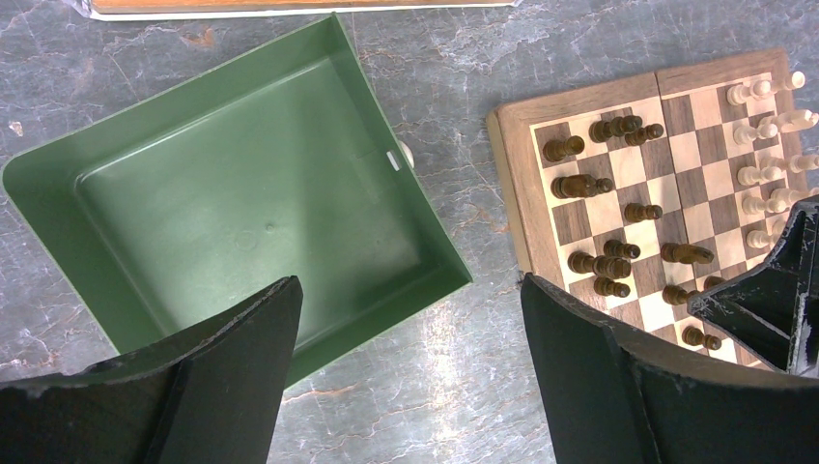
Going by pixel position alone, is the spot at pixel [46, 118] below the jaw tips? no
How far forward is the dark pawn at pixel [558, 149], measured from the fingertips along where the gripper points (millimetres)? about 165 millimeters
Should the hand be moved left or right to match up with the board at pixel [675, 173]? right
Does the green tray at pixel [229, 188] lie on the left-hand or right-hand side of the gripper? left
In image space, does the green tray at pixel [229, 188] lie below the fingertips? no
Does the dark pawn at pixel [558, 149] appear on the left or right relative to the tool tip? right
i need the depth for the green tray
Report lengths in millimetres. about 288 millimeters
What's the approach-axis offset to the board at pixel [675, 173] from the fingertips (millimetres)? about 176 millimeters
